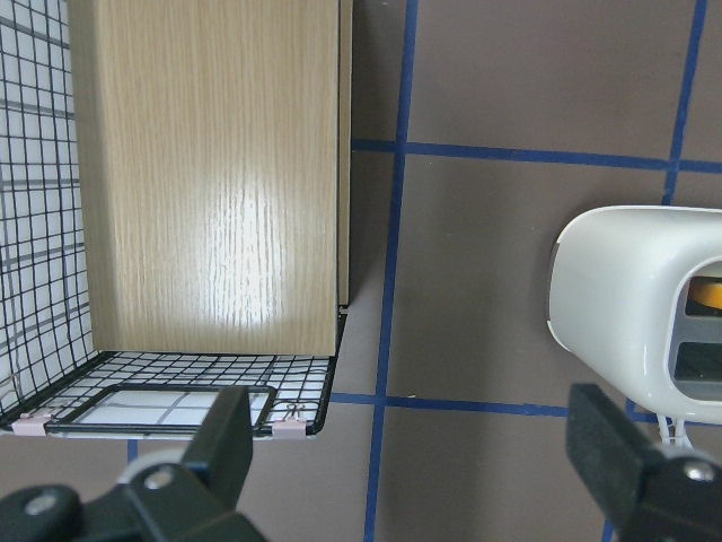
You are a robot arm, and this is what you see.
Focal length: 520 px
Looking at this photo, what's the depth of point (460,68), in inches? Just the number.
18.1
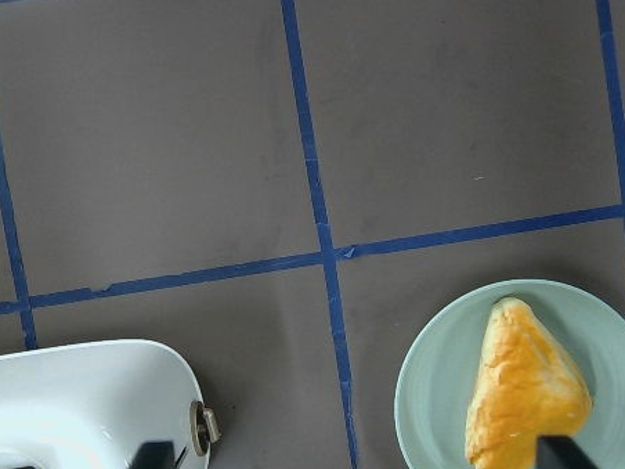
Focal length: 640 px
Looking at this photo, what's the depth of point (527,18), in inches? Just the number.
18.9
